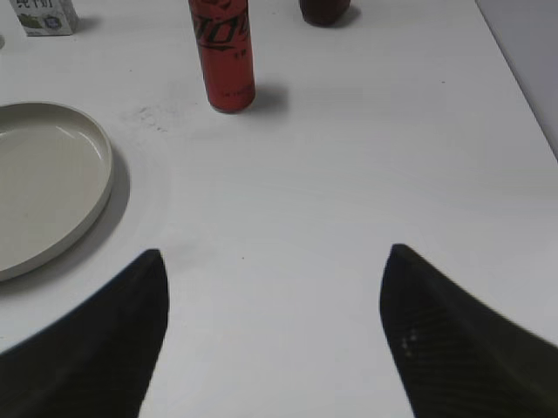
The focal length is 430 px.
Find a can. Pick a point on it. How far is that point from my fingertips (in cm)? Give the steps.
Where the fingertips would meet: at (276, 282), depth ≈ 12.1 cm
Can: at (221, 22), depth ≈ 40.0 cm
Forward = object depth - fingertip depth = 40.0 - 12.1 = 27.9 cm
Right of the fingertips ≈ -5.4 cm
Down from the fingertips ≈ -18.5 cm
Total distance = √(forward² + right² + down²) = √(27.9² + (-5.4)² + (-18.5)²) = 33.9 cm
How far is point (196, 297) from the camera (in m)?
0.356
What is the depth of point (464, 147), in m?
0.447
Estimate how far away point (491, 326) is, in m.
0.080
